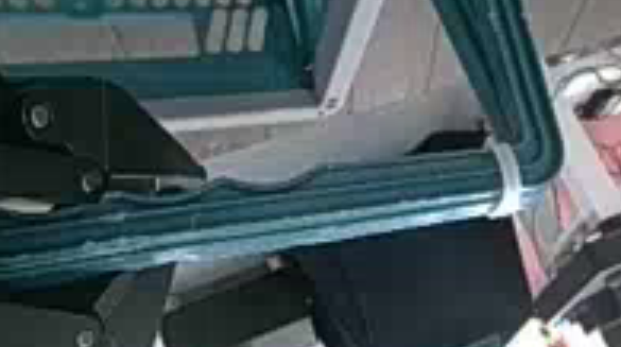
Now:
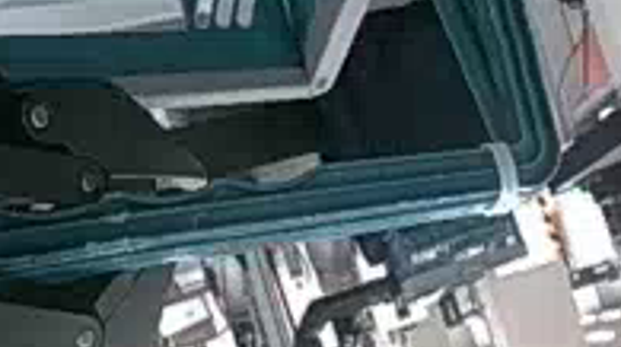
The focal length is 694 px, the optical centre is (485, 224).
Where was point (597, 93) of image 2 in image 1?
[569, 228]
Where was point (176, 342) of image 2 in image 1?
out of view
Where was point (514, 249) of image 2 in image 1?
out of view
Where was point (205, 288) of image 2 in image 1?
out of view
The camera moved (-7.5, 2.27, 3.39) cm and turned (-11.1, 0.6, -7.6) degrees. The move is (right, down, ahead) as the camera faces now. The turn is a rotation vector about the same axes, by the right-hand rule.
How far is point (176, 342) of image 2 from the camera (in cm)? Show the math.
Same point in image 1: out of view, so can't triangulate
Depth ≈ 523.9 cm
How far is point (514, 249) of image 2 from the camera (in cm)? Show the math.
Same point in image 1: out of view, so can't triangulate
Depth ≈ 251.1 cm
